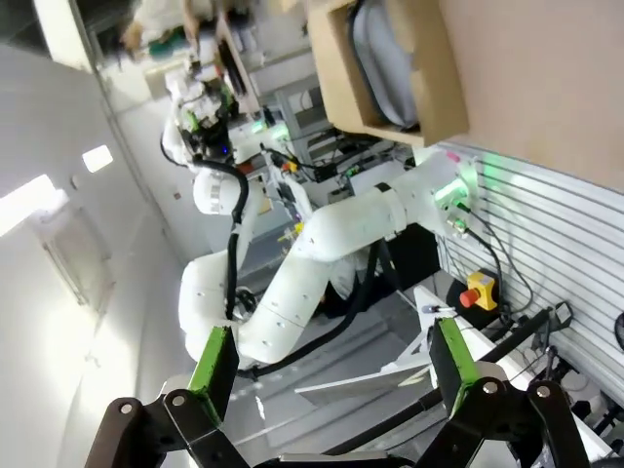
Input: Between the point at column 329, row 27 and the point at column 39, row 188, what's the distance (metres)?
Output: 2.72 m
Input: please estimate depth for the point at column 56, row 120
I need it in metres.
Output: Approximately 2.80 m.
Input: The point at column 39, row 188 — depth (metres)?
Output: 2.17 m or so.
